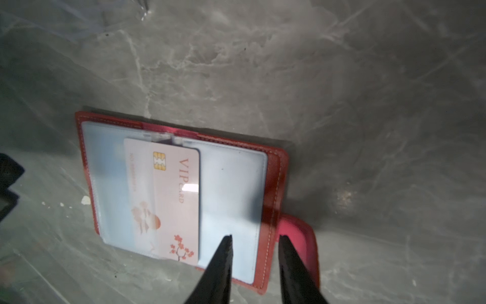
<question>how far till the fingertips are even with the red card holder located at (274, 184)</question>
<answer>about 23 mm</answer>
<question>How far away along the pointing direction is the pale pink VIP card from the gripper fingertips?</question>
<answer>about 34 mm</answer>
<question>how do i move the hand so it points straight at the pale pink VIP card, left/right and up/down</question>
<answer>60 mm left, 2 mm up</answer>
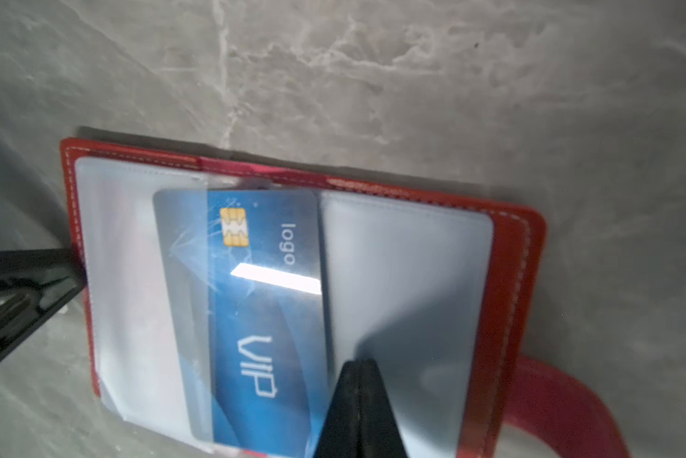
<question>how do i move the hand so it points straight at the card holder located at (513, 305), left/right and up/down</question>
<answer>43 mm right, 26 mm up</answer>
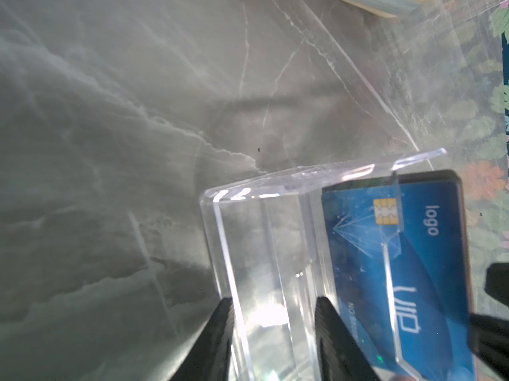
<question>how do i move the hand so it points straight at the blue card located at (419, 275), left/right and up/down</question>
<answer>60 mm right, 13 mm up</answer>
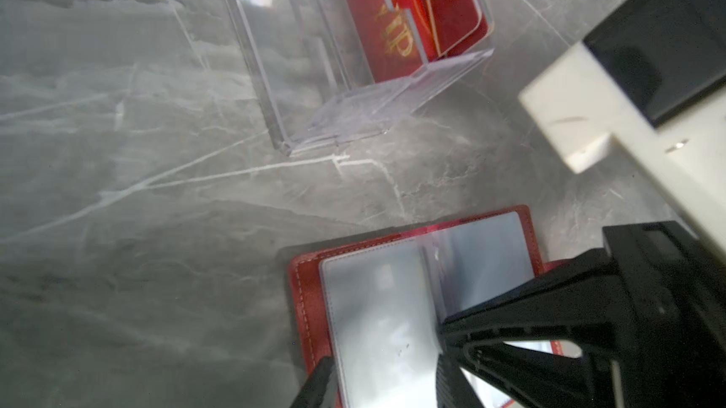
<question>how do i move the hand so it points straight at the red credit card located at (407, 11), left/right and up/down</question>
<answer>8 mm right, 104 mm up</answer>
